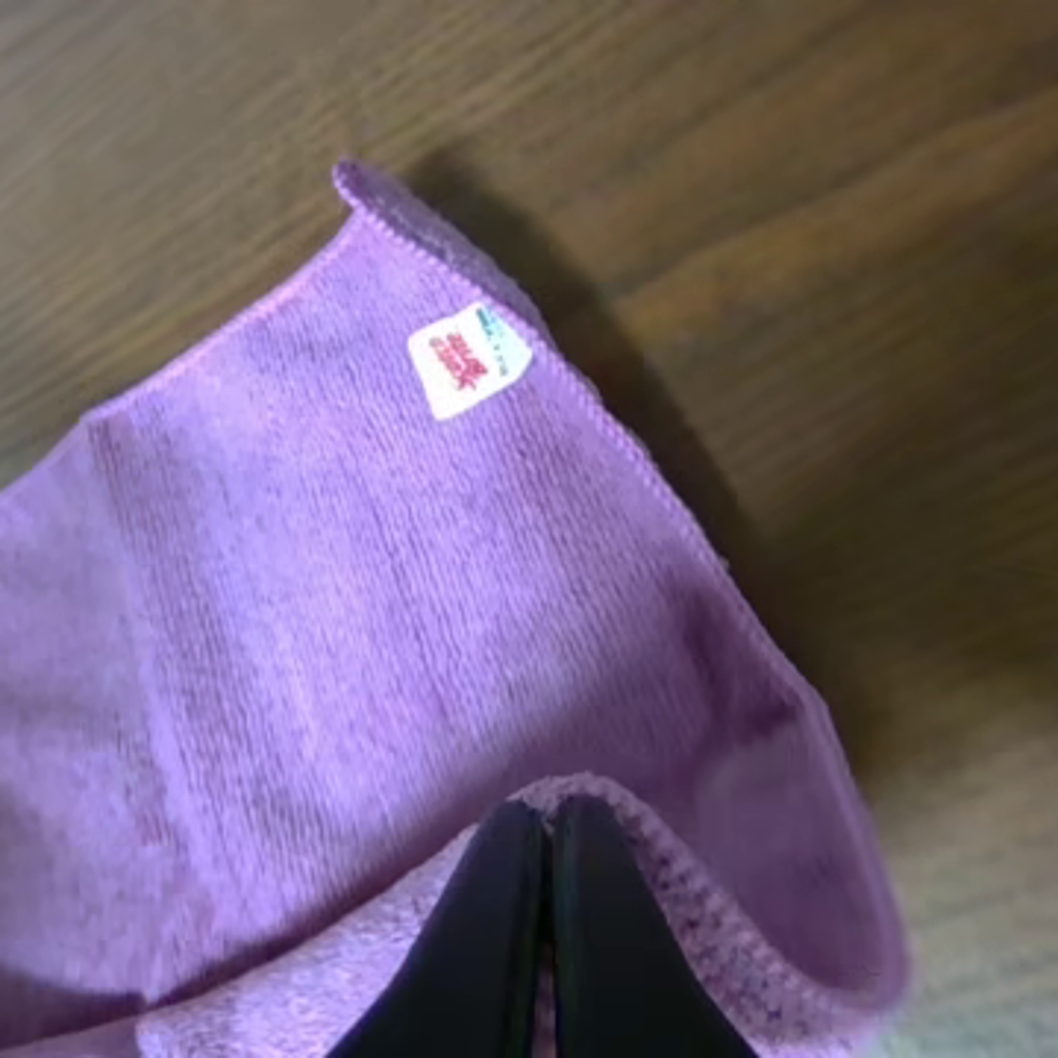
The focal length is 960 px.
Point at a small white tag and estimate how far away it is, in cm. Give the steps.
Location: (468, 351)
Endpoints: (420, 381), (515, 333)
Apparent size = sqrt((515 - 420)**2 + (381 - 333)**2) = 106 px
Real size ~ 2.4 cm
Depth = focal length * real size / apparent size = 960 * 2.4 / 106 = 21.7 cm
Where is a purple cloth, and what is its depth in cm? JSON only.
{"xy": [324, 615], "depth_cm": 21.6}
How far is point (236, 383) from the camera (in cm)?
23.5
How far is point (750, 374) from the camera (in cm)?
18.4
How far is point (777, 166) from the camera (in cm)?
18.9
